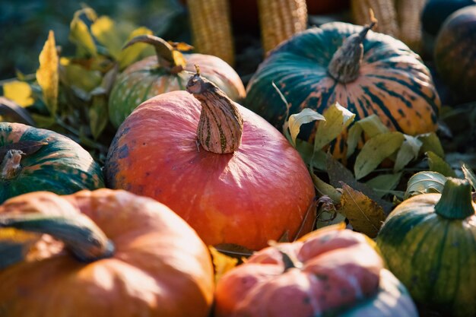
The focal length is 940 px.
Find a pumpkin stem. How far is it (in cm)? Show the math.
Location: (216, 117)
Edges: (198, 68), (230, 152)
Span in pixels = √((230 - 198)² + (152 - 68)²) = 90 px
Physical span ≈ 7.3 cm
Depth = focal length · physical span / span in pixels = 940 · 7.3 / 90 = 76.2 cm
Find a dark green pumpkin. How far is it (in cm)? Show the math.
Location: (348, 80)
Edges: (257, 71), (435, 90)
Span in pixels = √((435 - 257)² + (90 - 71)²) = 179 px
Physical span ≈ 17.4 cm
Depth = focal length · physical span / span in pixels = 940 · 17.4 / 179 = 91.4 cm
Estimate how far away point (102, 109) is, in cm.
98.9
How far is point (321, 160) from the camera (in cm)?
87.5
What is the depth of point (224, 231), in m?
0.751
